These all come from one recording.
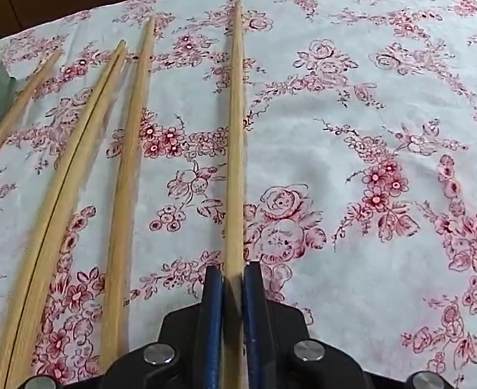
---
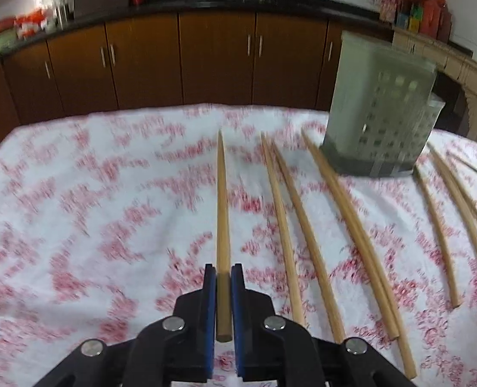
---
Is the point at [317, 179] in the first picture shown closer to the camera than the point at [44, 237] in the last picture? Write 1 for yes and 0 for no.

1

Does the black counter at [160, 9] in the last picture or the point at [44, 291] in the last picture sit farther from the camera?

the black counter at [160, 9] in the last picture

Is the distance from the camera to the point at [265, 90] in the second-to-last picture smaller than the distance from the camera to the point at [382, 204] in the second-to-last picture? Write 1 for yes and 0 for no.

0

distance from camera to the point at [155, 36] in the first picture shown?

24.7 cm

